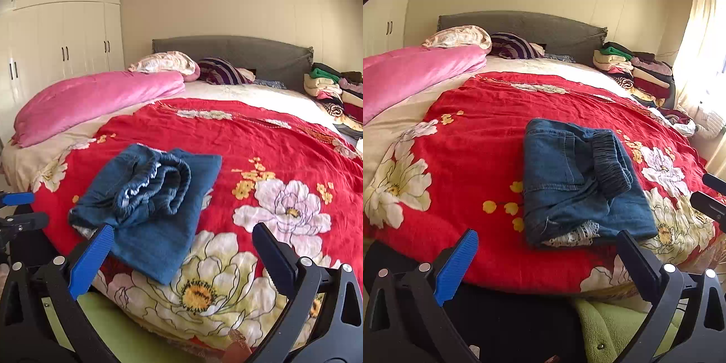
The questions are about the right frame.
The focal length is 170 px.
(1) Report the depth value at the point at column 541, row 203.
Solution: 18.1 cm.
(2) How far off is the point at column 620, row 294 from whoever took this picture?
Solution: 20.0 cm.
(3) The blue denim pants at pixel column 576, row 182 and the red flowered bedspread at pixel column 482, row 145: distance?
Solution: 16.4 cm.
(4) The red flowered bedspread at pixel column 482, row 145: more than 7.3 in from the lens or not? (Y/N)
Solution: Y.
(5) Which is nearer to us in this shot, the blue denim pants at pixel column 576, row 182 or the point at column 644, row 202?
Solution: The blue denim pants at pixel column 576, row 182.
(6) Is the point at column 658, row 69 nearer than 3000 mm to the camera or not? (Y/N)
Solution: Y.
